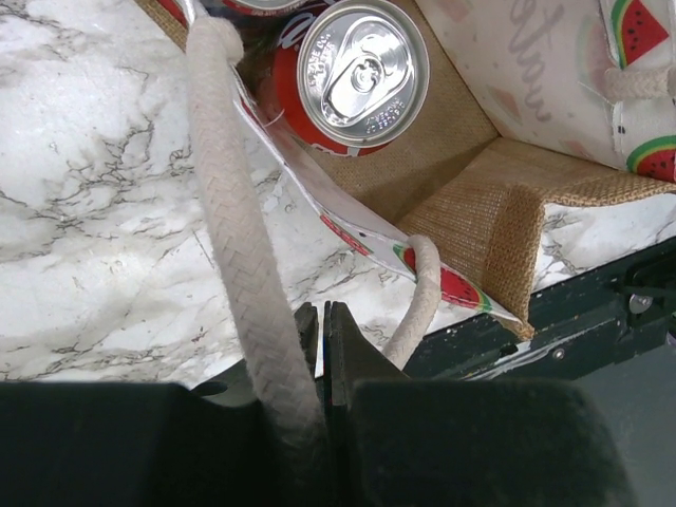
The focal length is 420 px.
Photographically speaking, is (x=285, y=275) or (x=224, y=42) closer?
(x=224, y=42)

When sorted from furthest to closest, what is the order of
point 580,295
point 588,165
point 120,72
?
point 580,295 → point 120,72 → point 588,165

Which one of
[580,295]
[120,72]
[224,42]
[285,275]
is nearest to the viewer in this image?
[224,42]

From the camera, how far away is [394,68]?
15.9cm

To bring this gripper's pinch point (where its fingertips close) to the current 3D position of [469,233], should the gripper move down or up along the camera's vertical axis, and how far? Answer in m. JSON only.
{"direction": "up", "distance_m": 0.031}

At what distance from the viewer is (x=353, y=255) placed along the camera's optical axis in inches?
12.39

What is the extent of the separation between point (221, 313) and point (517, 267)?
0.211 meters

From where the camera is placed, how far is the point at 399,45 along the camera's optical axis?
0.516 ft

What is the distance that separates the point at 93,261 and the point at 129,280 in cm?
2.5

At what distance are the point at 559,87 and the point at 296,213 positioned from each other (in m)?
0.174

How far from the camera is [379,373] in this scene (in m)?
0.083

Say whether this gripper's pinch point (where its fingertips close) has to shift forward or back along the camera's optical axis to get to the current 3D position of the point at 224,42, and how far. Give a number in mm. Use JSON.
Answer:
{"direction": "back", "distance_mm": 62}

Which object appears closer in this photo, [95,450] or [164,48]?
[95,450]

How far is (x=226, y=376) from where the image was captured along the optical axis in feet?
0.273

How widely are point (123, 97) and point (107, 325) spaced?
0.151m

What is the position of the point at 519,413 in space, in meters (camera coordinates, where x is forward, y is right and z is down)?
(0.033, 0.014, 0.012)

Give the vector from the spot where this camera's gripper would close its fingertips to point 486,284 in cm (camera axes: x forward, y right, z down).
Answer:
(4.0, 7.3, -0.7)

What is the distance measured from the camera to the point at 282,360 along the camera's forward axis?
0.065 m

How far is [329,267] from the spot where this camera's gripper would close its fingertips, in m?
0.164

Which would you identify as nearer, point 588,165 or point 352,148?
point 352,148

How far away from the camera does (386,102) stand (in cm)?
16.4

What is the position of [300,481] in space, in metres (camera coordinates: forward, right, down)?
(0.063, -0.006, 0.034)

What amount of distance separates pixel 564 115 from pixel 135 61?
23.6 cm

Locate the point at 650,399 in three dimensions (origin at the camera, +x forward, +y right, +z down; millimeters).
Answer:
(479, 360, 164)

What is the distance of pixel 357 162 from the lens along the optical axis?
28.5 cm

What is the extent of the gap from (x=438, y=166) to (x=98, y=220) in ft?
0.758

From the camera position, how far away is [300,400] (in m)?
0.064
